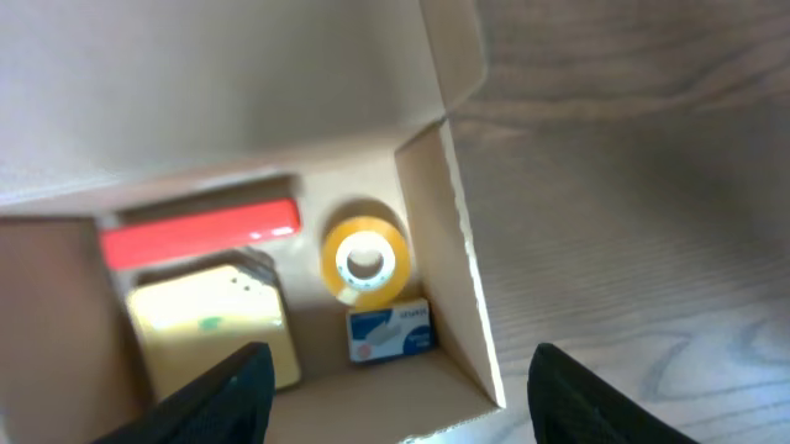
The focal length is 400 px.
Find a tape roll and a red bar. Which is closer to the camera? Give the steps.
Tape roll: pixel (363, 233), depth ≈ 24.5 cm
Red bar: pixel (138, 246), depth ≈ 20.9 cm
Compare the depths: 20.9 < 24.5
Answer: red bar
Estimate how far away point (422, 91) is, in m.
0.17
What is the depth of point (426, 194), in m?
0.21
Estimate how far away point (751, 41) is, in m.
0.32
